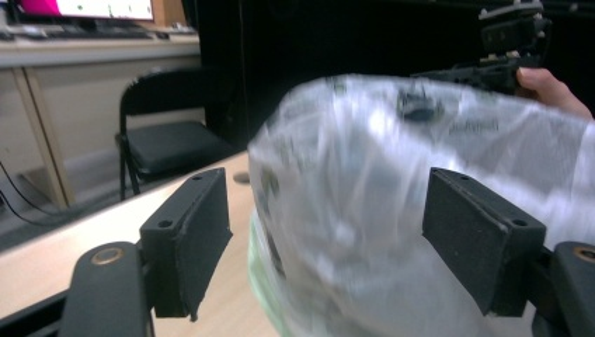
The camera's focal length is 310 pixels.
I'd like the distance from the camera to point column 10, row 115. [millimeters]

1188

Camera-to-point column 157, row 259 range? [millimeters]

65

is point column 148, row 75 behind point column 39, row 172 depth-wise
Answer yes or no.

no

From this vantage point, how far off is point column 70, row 211? [millimeters]

1464

Point column 489, row 294 or point column 65, row 282, which one's closer?

point column 489, row 294

